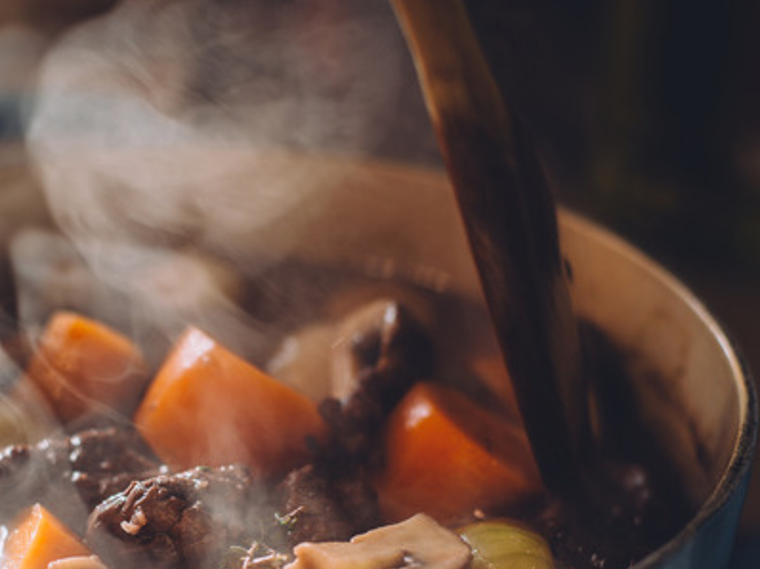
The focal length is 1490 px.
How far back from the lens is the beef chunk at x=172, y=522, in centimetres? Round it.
Maybe 37 cm.
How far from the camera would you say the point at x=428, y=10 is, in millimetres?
About 341 mm from the camera.
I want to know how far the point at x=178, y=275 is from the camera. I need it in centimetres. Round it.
The depth is 49 cm.
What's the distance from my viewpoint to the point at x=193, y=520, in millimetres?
Close to 369 mm.
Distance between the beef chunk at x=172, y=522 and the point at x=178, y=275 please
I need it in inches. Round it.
They're about 5 in apart.
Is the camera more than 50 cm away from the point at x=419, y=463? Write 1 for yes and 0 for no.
0
